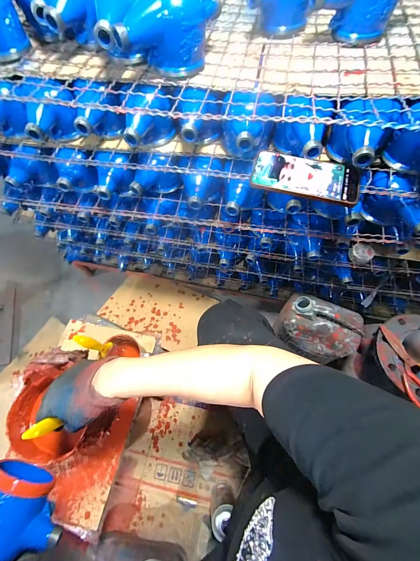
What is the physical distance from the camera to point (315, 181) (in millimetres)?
376

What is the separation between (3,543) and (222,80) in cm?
62.7

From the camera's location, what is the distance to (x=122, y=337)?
57.4cm

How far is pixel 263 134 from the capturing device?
1.287 feet

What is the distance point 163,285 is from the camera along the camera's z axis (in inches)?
38.28

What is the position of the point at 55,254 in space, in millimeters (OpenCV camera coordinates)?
(-642, -109, 1010)

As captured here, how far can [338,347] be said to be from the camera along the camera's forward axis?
62.5 centimetres

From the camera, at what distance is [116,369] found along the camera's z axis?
0.35 m

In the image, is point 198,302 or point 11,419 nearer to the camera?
point 11,419

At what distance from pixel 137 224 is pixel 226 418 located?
0.62 metres

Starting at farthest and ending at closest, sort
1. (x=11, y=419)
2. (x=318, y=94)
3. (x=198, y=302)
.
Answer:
(x=198, y=302) > (x=11, y=419) > (x=318, y=94)

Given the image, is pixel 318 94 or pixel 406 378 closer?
pixel 318 94

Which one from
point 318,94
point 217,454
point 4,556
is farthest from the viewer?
point 217,454

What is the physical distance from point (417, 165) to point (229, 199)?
0.28 meters

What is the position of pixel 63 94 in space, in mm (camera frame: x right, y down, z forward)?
(-236, -299, 391)

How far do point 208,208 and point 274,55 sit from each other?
28.3cm

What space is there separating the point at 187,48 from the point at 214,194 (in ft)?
0.74

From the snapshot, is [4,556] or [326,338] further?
[326,338]

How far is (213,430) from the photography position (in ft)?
2.40

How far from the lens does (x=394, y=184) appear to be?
41.0cm

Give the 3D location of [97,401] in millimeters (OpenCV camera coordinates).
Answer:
(-149, 160, 322)

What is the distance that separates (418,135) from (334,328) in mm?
435

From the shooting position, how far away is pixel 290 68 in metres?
0.36
